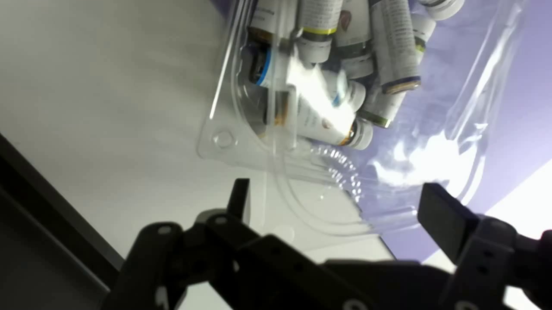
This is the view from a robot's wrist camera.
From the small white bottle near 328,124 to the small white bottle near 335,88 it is 25 mm.
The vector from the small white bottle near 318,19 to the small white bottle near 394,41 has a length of 49 mm.
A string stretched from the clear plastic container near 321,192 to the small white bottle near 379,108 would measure 83 mm.
